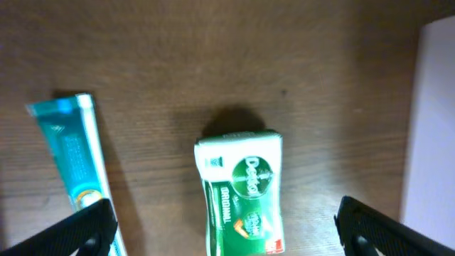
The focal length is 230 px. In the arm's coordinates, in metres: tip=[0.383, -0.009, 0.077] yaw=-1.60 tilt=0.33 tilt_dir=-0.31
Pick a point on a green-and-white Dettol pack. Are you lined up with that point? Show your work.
Green-and-white Dettol pack: at (239, 156)
Going straight down, the gripper lands at: (219, 172)
Offset right in the picture ≈ 0.012 m
Offset up in the picture ≈ 0.010 m
Picture right, in the arm's axes = (cos(yaw), sin(yaw)) = (cos(-1.60), sin(-1.60)) = (-0.029, -1.000)
Picture up, in the arm's axes = (-sin(yaw), cos(yaw)) = (1.000, -0.029)
Move = offset right * picture right + offset up * picture up = 0.012 * (-0.029, -1.000) + 0.010 * (1.000, -0.029) = (0.010, -0.012) m
New position = tip + move = (0.383, -0.009) + (0.010, -0.012) = (0.393, -0.021) m
Length of the move = sqrt(0.010^2 + (-0.012)^2) = 0.016 m
Lined up (within 0.02 m)? 0.016 < 0.02, so yes
